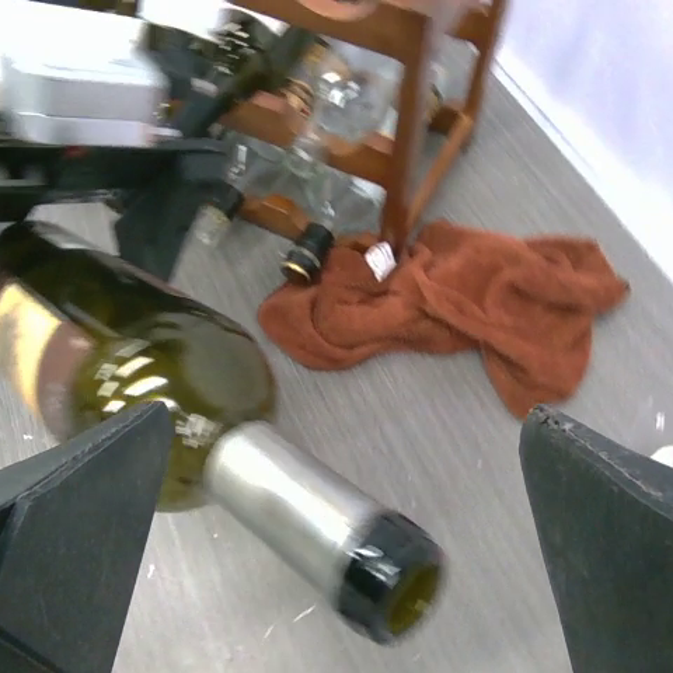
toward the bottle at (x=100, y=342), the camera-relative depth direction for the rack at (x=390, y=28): closer
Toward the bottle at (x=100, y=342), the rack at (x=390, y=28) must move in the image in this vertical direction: down.
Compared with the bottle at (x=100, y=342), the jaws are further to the right in the image.
